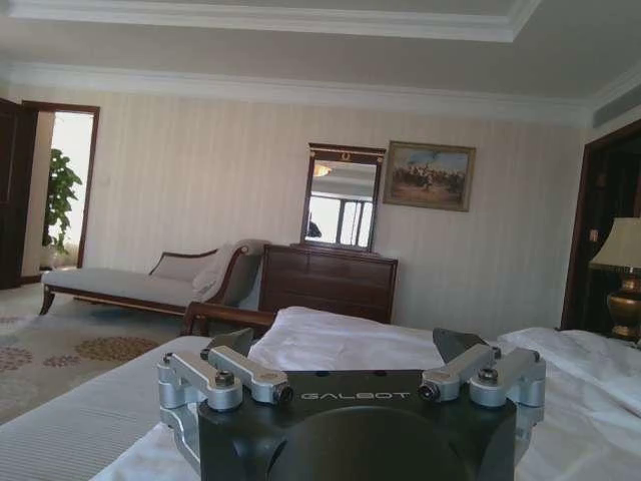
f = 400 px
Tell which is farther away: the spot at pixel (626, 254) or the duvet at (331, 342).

the spot at pixel (626, 254)

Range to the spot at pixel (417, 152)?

roughly 12.3 ft

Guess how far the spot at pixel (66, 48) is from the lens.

roughly 12.2 ft

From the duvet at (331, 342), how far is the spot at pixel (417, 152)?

roughly 9.2 ft

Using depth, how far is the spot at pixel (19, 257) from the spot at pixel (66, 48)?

roughly 7.6 ft

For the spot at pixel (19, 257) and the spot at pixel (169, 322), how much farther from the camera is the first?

roughly 2.0 ft

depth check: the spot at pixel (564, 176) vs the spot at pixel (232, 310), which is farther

the spot at pixel (564, 176)

